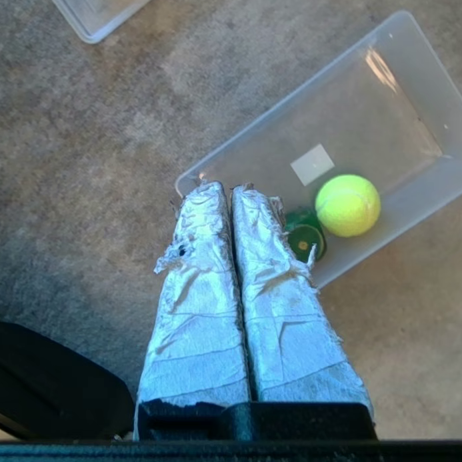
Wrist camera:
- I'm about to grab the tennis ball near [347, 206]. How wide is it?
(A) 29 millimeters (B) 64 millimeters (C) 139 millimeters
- B
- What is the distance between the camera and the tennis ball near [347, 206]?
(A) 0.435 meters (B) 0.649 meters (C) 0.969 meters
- A
